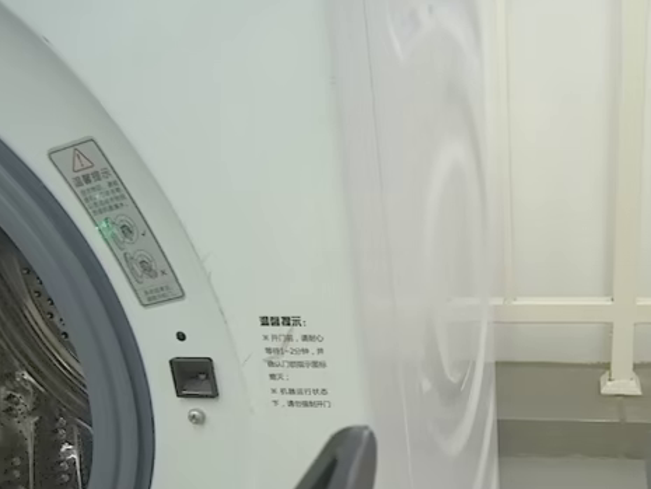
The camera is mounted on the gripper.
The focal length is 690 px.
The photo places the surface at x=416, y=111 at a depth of 398 mm.
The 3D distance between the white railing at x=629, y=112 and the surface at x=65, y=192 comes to 851 mm.
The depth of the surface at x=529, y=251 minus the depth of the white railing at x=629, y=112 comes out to 175 mm.
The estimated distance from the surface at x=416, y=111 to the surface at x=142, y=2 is 153 mm.
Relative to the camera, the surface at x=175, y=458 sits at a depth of 380 mm.
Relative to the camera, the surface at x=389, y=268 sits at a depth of 346 mm.
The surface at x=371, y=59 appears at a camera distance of 323 mm.
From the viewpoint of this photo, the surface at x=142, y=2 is 306 mm away.
